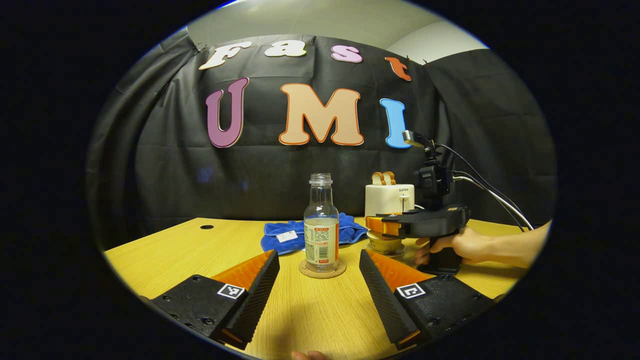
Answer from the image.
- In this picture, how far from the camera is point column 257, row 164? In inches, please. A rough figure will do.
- That's 23 in.
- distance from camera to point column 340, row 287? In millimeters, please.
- Roughly 214 mm.
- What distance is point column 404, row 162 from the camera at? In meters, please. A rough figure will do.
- Roughly 0.68 m.
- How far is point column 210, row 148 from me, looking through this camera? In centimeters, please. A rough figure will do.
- I'd say 56 cm.
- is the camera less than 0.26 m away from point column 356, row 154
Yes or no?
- No
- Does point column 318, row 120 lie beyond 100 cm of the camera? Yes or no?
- No
